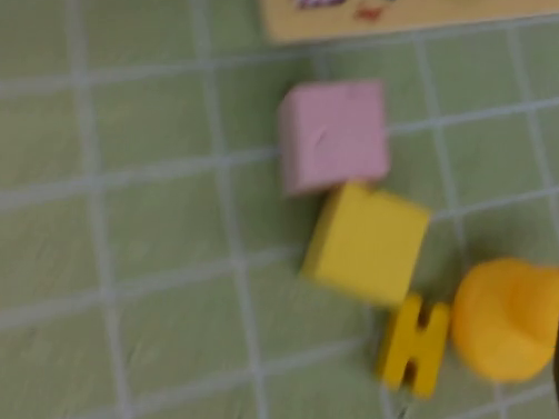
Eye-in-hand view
> Trading the positions of the yellow duck at <507, 299> and the yellow foam cube at <369, 232>, which of them, the yellow duck at <507, 299> or the yellow foam cube at <369, 232>, moves to the left?
The yellow duck
> If the yellow duck at <507, 299> and the yellow foam cube at <369, 232> were both pushed rightward across the camera's view, which of the yellow foam cube at <369, 232> or the yellow duck at <507, 299> would be in the lead?
The yellow duck
